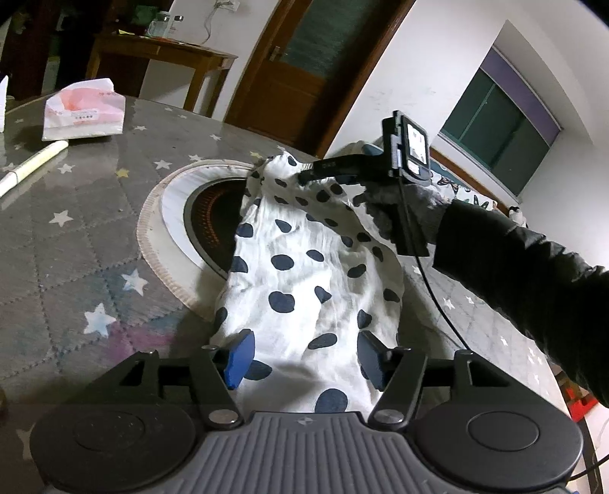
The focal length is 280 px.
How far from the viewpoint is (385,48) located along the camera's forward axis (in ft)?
5.148

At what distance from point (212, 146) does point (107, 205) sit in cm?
23.8

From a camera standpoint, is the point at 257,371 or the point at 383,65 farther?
the point at 383,65

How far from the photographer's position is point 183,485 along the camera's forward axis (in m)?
0.036

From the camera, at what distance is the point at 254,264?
9.09 inches

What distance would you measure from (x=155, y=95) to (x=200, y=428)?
96.47 inches

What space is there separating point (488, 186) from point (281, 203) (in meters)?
3.348

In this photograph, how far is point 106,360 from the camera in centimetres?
12.7

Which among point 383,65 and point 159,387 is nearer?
point 159,387

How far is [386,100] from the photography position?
186.9cm

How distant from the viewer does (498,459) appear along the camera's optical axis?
3.7 cm

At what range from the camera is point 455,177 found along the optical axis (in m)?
2.173

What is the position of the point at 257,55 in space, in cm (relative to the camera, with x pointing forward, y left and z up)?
(161.5, 35.7, 154.1)

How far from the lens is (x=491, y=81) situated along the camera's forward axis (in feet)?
7.012

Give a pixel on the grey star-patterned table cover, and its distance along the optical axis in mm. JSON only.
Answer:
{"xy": [76, 236], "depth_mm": 172}

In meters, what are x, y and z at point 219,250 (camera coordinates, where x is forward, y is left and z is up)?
(0.246, 0.078, 0.014)

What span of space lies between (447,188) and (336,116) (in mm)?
1096

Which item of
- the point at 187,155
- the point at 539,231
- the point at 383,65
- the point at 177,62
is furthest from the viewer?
the point at 539,231
